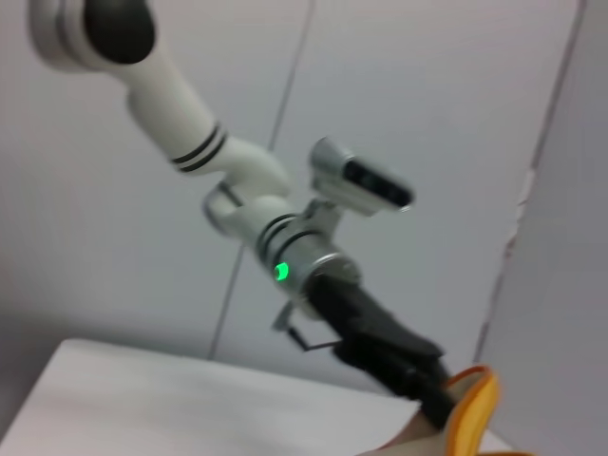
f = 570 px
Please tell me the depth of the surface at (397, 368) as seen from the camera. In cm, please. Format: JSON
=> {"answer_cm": 40.7}
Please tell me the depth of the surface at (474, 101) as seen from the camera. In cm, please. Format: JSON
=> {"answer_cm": 90.0}
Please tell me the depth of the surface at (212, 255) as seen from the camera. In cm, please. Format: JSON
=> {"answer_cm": 81.6}
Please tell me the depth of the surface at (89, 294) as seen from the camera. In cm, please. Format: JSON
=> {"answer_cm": 77.8}
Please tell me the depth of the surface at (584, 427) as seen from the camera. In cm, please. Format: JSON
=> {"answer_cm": 74.2}
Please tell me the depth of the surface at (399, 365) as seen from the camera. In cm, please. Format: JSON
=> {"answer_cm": 40.8}
